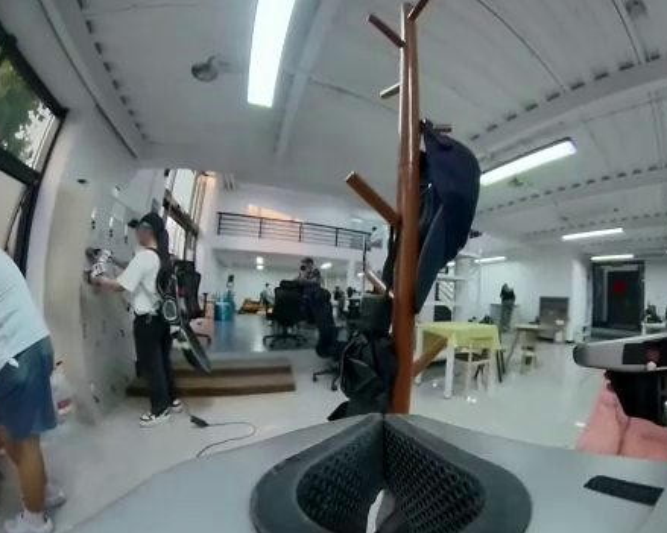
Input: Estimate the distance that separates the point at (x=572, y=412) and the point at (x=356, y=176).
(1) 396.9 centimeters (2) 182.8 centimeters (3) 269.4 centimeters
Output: 3
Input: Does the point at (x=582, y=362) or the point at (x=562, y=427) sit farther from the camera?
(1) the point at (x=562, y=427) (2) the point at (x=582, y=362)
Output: 1
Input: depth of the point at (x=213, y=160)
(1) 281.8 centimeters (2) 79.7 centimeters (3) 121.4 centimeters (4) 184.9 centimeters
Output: 1
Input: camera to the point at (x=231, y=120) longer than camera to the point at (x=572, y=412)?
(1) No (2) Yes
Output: 2
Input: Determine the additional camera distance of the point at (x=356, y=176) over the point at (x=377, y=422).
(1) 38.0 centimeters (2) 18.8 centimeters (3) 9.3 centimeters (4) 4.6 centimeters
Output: 2
